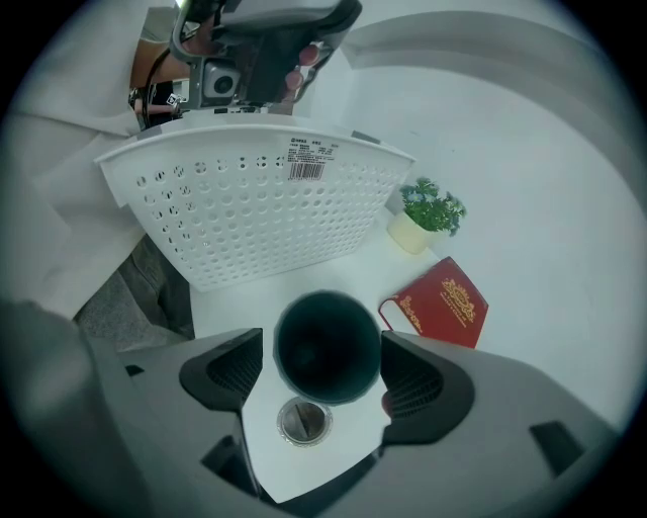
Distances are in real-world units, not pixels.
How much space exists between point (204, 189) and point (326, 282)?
9.02 inches

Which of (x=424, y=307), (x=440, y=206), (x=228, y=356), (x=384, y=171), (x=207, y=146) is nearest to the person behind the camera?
(x=228, y=356)

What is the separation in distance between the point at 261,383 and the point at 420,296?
294 mm

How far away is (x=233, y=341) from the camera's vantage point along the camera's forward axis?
0.198 ft

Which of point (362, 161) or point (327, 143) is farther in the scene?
point (362, 161)

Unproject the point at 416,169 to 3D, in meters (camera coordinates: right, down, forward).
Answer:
(0.396, -0.351, 0.516)

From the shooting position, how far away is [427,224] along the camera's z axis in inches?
13.77

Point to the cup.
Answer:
(329, 344)

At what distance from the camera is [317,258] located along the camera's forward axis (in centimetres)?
27.7

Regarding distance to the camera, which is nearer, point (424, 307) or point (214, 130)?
point (214, 130)

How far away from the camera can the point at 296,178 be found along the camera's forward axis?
130 mm

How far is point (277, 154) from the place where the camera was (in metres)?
0.104

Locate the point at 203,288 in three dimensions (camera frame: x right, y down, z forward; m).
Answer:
(-0.176, 0.052, 0.192)

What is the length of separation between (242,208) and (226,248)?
0.186ft

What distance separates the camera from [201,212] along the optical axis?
0.361 feet

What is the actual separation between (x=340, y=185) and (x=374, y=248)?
0.828 feet

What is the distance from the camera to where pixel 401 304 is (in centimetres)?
23.4

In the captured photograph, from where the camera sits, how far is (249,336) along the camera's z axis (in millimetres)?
70

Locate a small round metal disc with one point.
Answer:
(303, 422)
